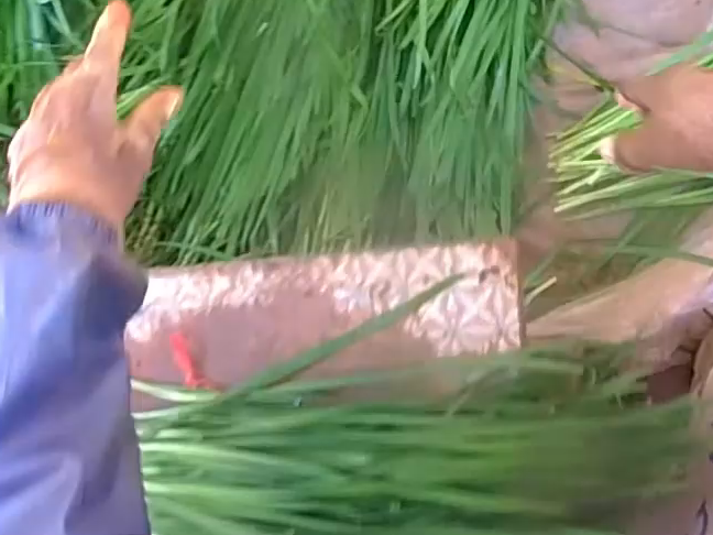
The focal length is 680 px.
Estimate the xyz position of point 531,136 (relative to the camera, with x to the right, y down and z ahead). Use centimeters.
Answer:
(17.4, -13.3, 65.6)

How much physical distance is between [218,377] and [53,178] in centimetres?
21.7

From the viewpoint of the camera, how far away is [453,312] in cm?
42.3

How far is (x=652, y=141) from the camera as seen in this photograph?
37.7cm

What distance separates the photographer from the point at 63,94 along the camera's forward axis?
32.9cm

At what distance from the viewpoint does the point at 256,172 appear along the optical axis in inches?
24.56

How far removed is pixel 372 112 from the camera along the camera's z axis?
2.065 feet

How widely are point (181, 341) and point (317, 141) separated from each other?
23.9 centimetres

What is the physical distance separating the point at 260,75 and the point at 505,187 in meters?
0.259

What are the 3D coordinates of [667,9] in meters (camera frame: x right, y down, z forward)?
(0.311, -0.273, 0.612)

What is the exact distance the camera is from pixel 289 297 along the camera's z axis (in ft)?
1.518

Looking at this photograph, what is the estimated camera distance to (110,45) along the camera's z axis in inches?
13.84

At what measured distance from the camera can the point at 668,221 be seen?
59.4 cm

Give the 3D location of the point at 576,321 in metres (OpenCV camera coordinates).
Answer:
(0.194, 0.048, 0.576)

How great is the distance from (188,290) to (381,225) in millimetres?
214

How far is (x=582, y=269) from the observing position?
648 mm
